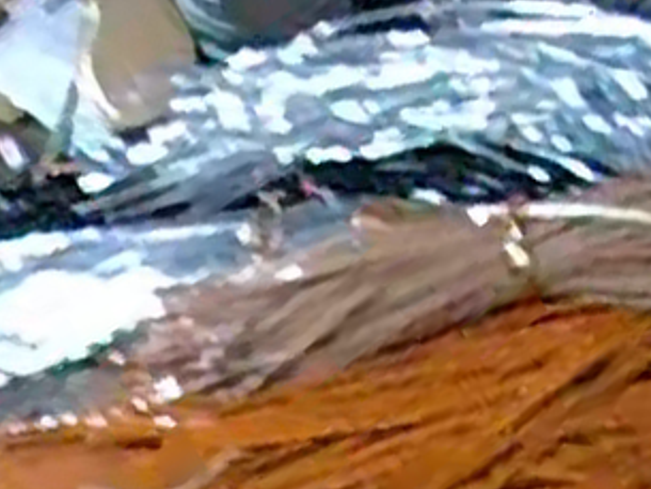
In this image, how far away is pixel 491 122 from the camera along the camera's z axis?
111.9 cm

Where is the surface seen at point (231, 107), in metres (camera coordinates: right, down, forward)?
(-0.072, -0.105, 1.217)

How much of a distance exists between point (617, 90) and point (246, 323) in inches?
11.96

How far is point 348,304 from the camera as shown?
1.010 metres

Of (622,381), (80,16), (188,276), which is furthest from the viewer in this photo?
(80,16)

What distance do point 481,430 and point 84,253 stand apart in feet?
1.211

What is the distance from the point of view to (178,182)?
3.864 feet

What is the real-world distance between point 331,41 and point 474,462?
0.426m

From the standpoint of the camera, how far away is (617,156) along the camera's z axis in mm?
1077

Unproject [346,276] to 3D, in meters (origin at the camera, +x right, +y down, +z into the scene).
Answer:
(0.014, 0.021, 1.013)

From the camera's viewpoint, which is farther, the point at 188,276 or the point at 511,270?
the point at 188,276

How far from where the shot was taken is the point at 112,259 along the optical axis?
114.2 centimetres

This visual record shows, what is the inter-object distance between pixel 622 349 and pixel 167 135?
1.390 ft

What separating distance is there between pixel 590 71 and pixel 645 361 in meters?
0.231

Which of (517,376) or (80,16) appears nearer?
(517,376)

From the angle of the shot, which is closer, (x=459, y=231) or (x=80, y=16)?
(x=459, y=231)

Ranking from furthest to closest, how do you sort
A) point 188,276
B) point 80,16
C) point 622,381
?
1. point 80,16
2. point 188,276
3. point 622,381

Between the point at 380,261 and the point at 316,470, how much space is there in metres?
0.151

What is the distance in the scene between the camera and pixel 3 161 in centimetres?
124.3

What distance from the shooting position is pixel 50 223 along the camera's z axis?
1.183 meters

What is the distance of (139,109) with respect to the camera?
1.260 meters

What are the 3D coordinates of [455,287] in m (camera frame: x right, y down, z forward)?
(0.083, 0.027, 0.992)

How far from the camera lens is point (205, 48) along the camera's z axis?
1.289 meters
